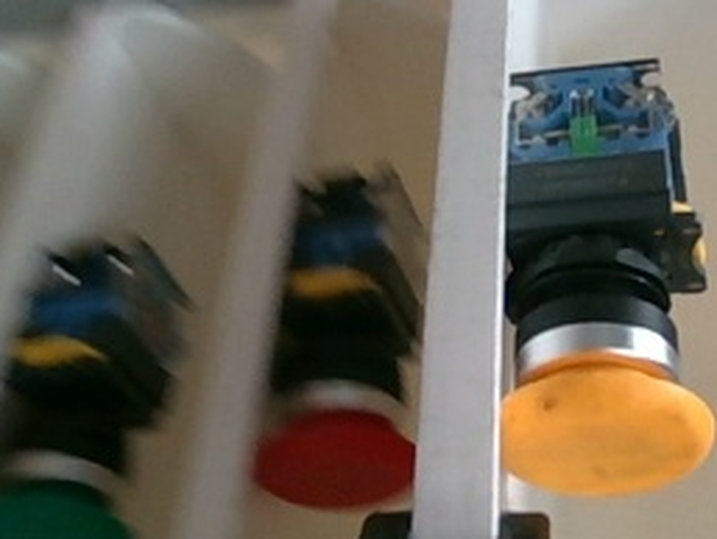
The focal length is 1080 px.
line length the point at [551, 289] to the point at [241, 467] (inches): 3.4
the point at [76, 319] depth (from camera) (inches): 10.9
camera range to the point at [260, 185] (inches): 10.8
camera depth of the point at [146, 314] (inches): 11.2
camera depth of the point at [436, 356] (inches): 6.7
